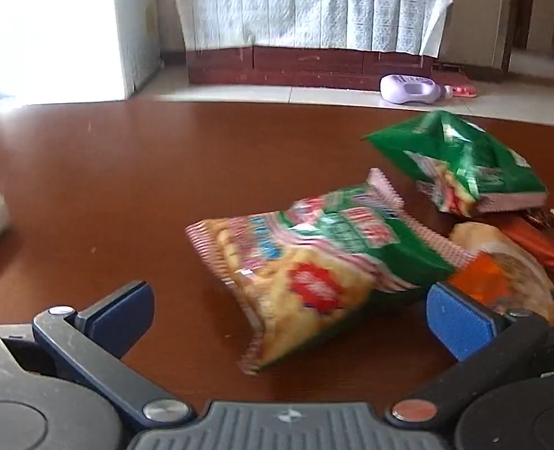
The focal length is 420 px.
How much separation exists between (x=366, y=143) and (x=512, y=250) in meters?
0.24

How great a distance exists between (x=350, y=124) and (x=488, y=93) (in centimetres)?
193.1

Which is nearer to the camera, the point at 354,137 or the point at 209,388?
the point at 209,388

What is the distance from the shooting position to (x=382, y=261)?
0.685 ft

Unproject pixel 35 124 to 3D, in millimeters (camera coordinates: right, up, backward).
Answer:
(-337, 132, -504)

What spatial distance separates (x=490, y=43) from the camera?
6.745 feet

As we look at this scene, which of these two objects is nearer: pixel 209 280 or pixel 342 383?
pixel 342 383

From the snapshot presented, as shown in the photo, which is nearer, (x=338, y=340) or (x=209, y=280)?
(x=338, y=340)

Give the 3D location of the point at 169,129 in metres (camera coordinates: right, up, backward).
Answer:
(-0.128, 0.112, -0.480)

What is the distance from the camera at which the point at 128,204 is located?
35.2 cm

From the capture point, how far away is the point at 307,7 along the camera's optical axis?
67.63 inches

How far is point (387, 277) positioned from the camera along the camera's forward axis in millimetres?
210

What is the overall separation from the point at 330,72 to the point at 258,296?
1899mm

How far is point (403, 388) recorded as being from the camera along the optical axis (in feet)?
0.69

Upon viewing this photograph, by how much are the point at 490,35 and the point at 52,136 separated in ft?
7.82

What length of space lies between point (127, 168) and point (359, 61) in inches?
67.25

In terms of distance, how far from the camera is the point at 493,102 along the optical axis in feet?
6.14

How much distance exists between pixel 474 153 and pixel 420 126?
55mm

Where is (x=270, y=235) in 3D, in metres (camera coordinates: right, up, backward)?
(-0.004, -0.006, -0.241)

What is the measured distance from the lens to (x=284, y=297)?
19.6 centimetres

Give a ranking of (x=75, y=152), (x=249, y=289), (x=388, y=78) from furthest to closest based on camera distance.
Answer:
(x=388, y=78)
(x=75, y=152)
(x=249, y=289)

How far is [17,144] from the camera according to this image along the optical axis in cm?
45.5

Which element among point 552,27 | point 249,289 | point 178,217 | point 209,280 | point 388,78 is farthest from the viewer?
point 552,27
